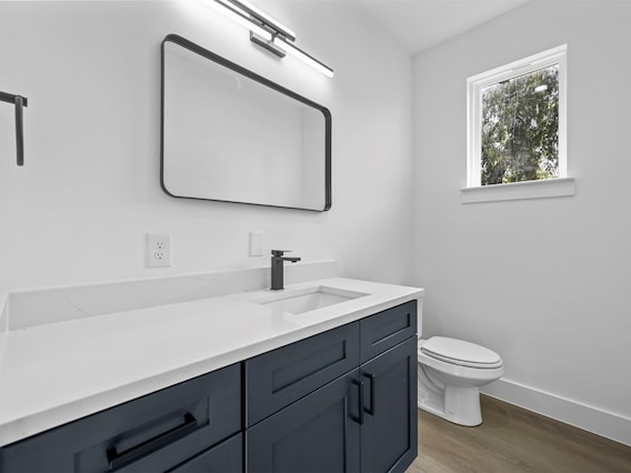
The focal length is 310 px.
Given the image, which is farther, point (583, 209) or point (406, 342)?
point (583, 209)

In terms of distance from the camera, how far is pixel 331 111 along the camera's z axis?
179cm

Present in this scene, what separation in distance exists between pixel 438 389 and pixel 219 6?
7.58 feet

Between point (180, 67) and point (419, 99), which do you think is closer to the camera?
point (180, 67)

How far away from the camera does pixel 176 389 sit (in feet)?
2.01

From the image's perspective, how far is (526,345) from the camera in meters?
1.98

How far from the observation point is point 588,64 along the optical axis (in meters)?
1.76

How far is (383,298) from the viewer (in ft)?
4.01

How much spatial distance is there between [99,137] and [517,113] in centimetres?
238

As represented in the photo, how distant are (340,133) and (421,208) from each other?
3.33 feet

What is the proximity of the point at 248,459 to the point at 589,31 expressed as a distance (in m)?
2.60

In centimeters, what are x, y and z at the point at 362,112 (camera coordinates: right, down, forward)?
(30, -79, 201)

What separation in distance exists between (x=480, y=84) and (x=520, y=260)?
128cm

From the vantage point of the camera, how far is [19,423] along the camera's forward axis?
45 centimetres

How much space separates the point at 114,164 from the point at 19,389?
0.72 metres

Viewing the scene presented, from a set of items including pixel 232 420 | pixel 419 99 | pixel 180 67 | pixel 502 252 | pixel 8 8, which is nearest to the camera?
pixel 232 420

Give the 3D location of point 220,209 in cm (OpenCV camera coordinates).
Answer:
(-39, -11, 131)

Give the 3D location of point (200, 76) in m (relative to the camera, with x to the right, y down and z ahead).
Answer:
(-0.45, -0.63, 1.25)

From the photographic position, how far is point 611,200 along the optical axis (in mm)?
1682

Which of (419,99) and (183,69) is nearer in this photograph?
(183,69)

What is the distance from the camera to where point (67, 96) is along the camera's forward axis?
945mm

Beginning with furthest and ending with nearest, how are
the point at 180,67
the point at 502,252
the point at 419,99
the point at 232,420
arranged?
the point at 419,99, the point at 502,252, the point at 180,67, the point at 232,420

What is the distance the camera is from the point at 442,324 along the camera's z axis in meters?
2.37
